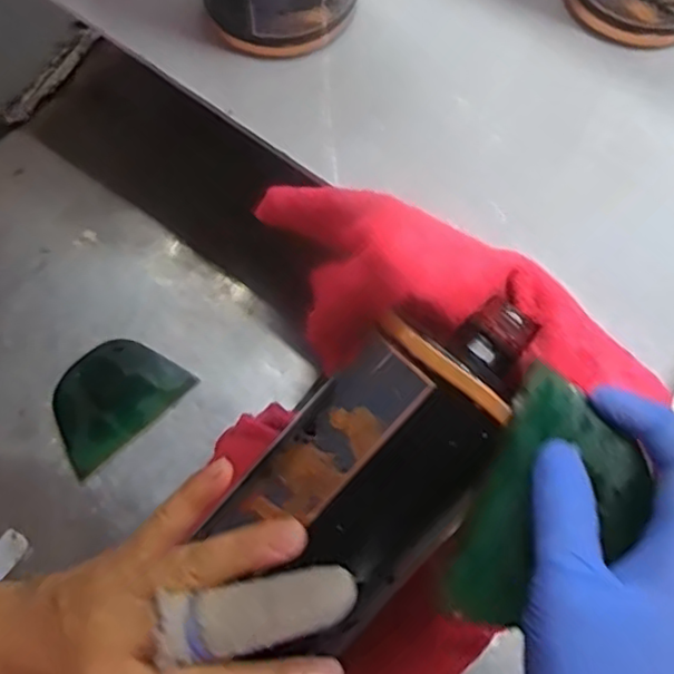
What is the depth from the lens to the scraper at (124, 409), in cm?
42.2
